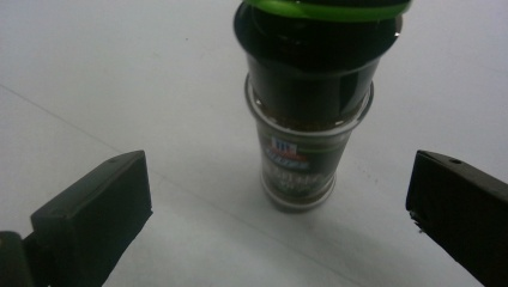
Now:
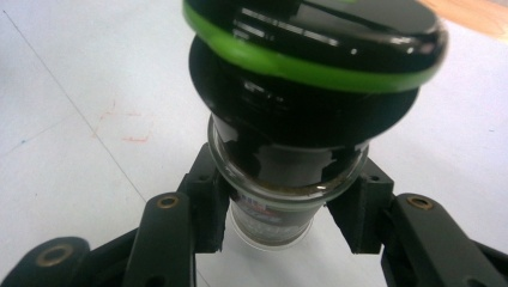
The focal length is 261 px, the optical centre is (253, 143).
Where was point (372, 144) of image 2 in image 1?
[153, 16]
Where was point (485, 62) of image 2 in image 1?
out of view
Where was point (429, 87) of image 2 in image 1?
out of view
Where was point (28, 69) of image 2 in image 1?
out of view
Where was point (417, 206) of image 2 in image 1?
on the gripper
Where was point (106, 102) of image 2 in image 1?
out of view
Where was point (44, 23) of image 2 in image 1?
out of view
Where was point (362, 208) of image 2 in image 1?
on the gripper
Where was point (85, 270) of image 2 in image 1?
on the gripper
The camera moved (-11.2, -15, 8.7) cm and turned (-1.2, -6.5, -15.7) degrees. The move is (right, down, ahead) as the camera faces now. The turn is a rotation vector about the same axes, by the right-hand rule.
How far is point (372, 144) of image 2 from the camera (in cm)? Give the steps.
Match in image 1: (153, 16)
Lens distortion: small
With the camera's turn undone = (153, 16) rotated by (1.2, 6.5, 15.7) degrees = (222, -5)
Parallax in x = 222 - 372 = -150 px
Pixels from centre = 222 - 253 = -31 px
Depth = (focal length × move right - pixels from centre × move ahead) / parallax = (261 × (-11.2) - (-31) × 8.7) / (-150) = (-2923.2 - (-269.7)) / (-150) = -2653.5 / (-150) = 17.7 cm
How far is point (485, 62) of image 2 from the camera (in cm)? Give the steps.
Match in image 1: out of view, so can't triangulate
Estimated depth ≈ 20.8 cm
